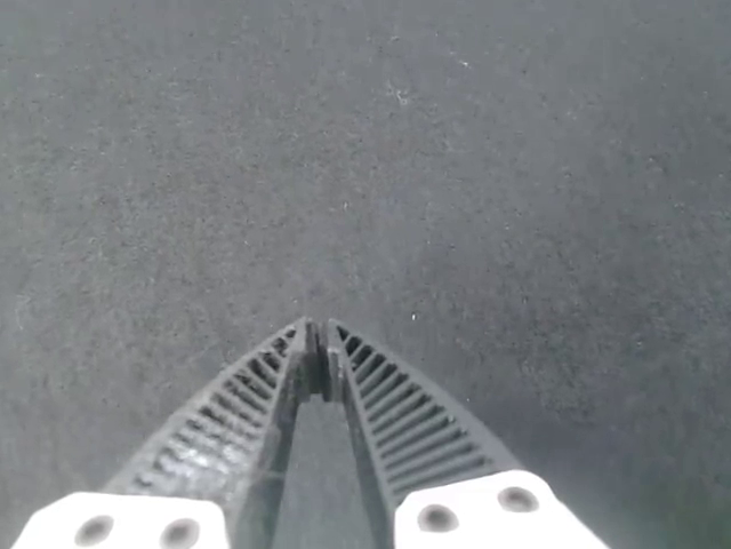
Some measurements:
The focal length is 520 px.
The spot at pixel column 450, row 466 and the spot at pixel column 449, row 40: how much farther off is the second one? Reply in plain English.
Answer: Approximately 12.0 cm.
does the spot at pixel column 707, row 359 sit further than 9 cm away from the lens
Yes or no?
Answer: Yes.
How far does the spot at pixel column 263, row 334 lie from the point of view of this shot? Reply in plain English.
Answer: Roughly 17.8 cm from the viewpoint.
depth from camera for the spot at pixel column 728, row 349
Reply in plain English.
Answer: About 15.5 cm from the camera.
